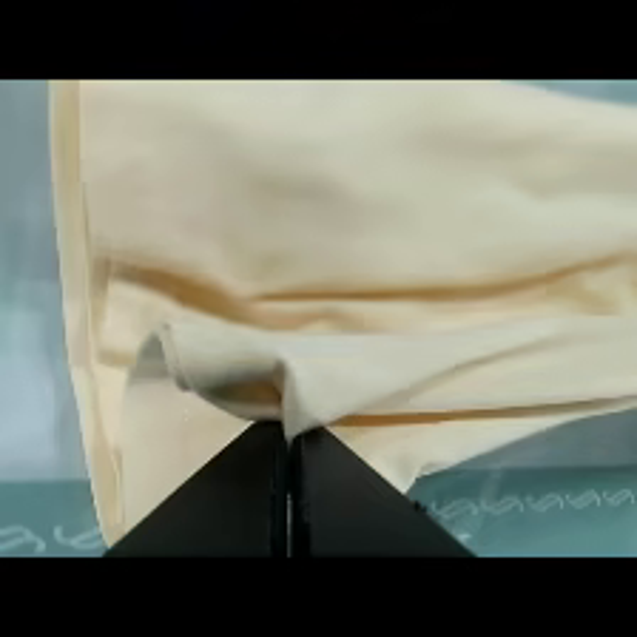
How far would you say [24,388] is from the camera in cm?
21.1

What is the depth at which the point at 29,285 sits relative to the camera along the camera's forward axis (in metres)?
0.209

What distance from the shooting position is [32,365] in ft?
0.693

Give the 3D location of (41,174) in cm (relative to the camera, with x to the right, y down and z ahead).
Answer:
(-7.7, -4.7, 20.6)

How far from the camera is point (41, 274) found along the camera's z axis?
0.688 ft

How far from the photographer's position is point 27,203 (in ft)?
0.675

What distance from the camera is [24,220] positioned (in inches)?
8.11

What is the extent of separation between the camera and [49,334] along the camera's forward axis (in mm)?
213

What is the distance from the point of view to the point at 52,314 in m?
0.212

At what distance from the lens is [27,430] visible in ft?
0.696

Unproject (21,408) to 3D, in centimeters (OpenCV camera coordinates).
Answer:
(-8.5, 2.4, 21.1)
